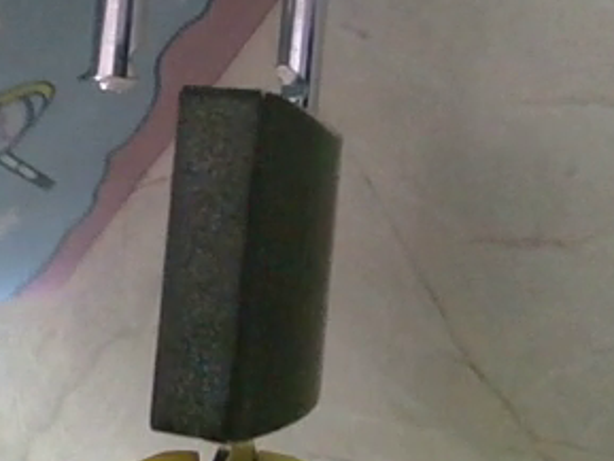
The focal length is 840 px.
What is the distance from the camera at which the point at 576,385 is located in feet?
0.339

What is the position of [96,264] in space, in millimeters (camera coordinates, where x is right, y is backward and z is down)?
(-36, -142, 6)

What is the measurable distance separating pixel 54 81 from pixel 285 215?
1.69 inches

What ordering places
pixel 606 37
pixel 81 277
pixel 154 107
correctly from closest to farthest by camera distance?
pixel 606 37 → pixel 154 107 → pixel 81 277

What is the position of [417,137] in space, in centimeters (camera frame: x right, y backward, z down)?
(1.4, -11.1, -1.2)

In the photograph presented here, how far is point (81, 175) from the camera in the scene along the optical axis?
0.123 meters

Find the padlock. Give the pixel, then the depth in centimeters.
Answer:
[245,262], 7.0 centimeters

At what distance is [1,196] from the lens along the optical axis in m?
0.113

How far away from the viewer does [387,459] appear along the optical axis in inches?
4.57

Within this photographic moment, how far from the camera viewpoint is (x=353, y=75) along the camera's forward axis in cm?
11.6

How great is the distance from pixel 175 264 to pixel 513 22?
2.24 inches

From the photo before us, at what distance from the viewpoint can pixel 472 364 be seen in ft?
0.359

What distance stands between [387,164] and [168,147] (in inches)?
1.51

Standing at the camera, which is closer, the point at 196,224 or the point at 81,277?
the point at 196,224

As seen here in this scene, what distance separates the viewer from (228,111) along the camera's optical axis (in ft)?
0.229

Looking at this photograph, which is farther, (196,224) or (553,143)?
(553,143)

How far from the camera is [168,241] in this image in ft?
0.236

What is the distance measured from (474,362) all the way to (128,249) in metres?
0.060
